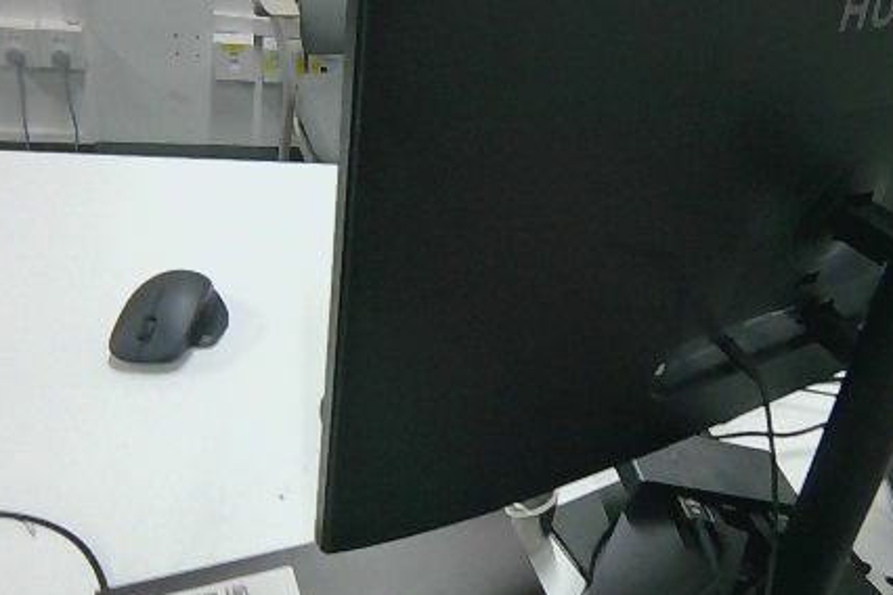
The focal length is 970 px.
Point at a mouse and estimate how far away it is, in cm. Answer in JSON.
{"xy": [177, 313], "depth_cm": 75.1}
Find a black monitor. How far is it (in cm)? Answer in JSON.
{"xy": [638, 89], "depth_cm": 37.2}
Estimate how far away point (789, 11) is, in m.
0.393
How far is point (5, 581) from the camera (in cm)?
57.9
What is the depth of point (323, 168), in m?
1.015
